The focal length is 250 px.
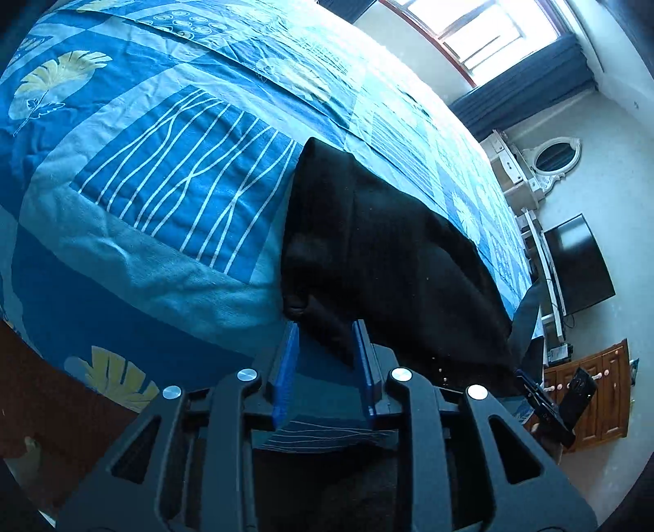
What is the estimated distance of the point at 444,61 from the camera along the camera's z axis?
2.016 m

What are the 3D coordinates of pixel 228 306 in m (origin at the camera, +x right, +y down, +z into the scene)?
(-0.058, 0.025, 0.141)

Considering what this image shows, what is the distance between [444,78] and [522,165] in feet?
4.649

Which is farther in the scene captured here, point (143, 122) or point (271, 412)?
point (143, 122)

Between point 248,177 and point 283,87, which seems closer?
point 248,177

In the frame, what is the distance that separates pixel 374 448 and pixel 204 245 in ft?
0.899

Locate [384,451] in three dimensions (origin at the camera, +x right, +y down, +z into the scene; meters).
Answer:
(0.065, 0.210, 0.219)

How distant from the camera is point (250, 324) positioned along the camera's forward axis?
146mm

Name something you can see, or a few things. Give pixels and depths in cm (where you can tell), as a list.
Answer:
- white mirror (556, 156)
- brown wooden cabinet (605, 393)
- pants (388, 246): 19.9 cm
- black TV (581, 266)
- bright window (482, 41)
- blue bedspread (164, 184): 13.5 cm

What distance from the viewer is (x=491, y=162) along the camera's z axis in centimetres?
232.7

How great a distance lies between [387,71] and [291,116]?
0.733m

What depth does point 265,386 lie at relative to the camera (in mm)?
72

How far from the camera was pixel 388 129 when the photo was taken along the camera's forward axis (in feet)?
1.312

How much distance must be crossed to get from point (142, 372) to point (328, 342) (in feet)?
0.449

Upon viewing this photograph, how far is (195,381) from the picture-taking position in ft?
0.463

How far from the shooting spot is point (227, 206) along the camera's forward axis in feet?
0.531

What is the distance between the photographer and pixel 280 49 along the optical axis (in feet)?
1.017

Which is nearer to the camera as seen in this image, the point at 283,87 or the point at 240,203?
the point at 240,203
